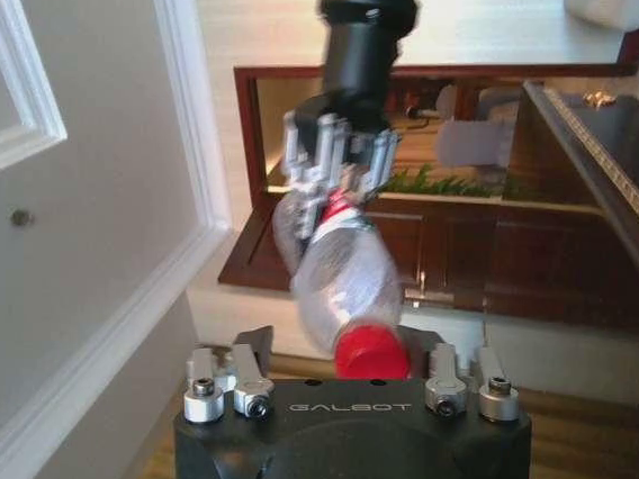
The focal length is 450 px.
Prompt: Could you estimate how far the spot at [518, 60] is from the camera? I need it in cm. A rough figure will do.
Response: 210

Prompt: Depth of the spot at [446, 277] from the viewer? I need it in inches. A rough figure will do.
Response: 97

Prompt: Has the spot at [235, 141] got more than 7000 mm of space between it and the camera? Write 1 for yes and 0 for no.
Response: 0

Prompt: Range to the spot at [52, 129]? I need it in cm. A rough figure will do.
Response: 180

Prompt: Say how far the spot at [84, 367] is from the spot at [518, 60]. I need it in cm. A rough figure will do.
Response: 248

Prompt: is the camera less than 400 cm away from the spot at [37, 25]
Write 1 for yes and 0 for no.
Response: 1

